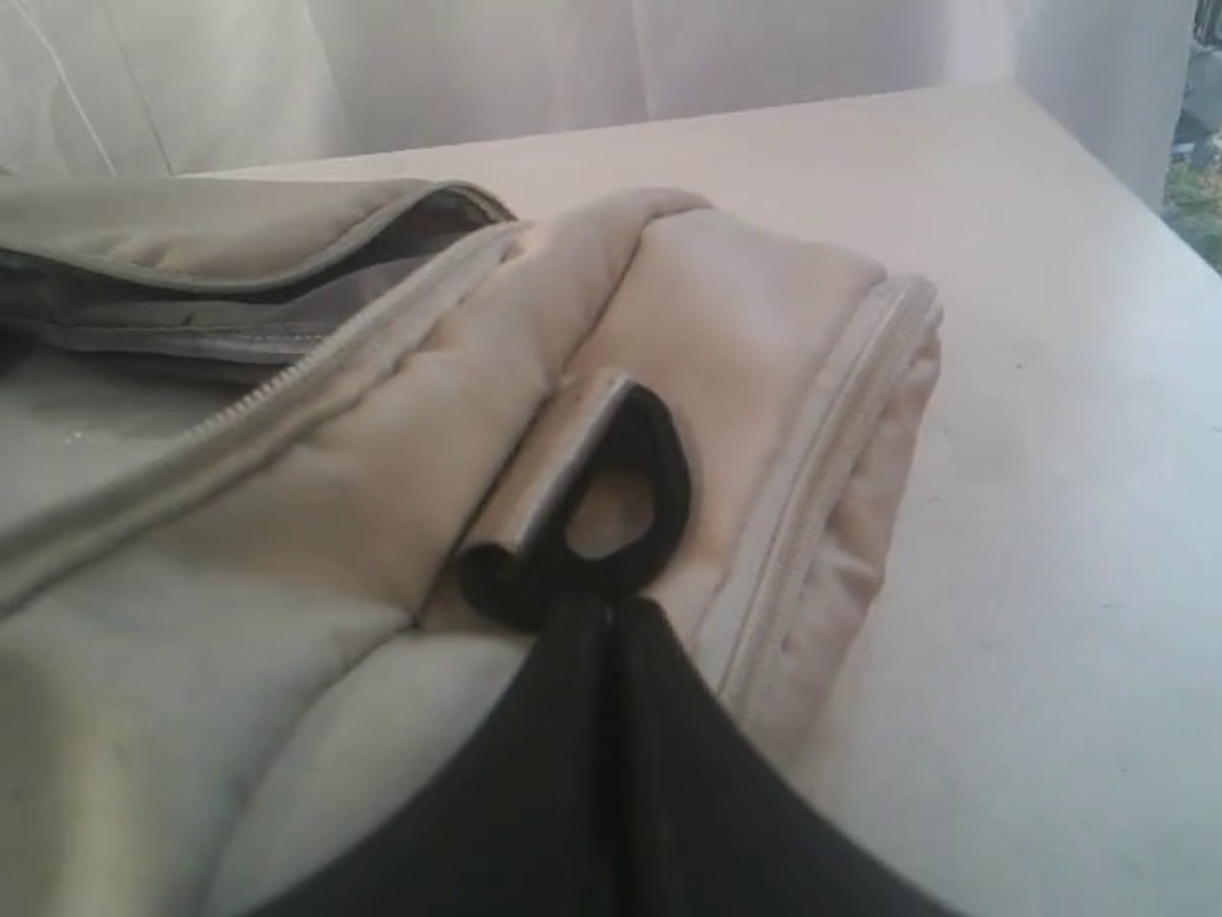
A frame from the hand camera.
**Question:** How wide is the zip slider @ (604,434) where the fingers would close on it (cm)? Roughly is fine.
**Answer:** 3 cm.

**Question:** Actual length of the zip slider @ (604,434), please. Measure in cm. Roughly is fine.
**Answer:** 4 cm.

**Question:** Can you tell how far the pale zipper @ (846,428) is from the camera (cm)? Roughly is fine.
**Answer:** 17 cm.

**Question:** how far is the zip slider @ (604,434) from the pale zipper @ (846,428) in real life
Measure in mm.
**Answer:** 46 mm.

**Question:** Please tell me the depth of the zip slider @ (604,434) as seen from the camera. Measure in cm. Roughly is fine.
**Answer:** 15 cm.

